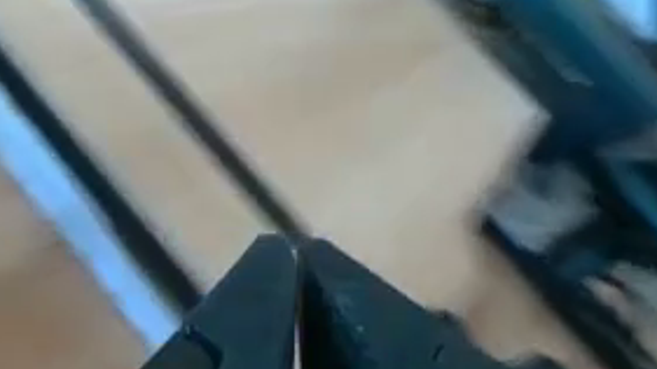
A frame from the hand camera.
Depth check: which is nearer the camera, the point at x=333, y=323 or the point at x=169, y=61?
The point at x=333, y=323
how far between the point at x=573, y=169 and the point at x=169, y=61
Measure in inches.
Roughly 29.1 inches
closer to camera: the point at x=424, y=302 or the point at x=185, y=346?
The point at x=185, y=346
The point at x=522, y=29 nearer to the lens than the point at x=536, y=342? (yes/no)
No
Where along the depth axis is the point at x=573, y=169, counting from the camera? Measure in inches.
Roughly 36.9 inches
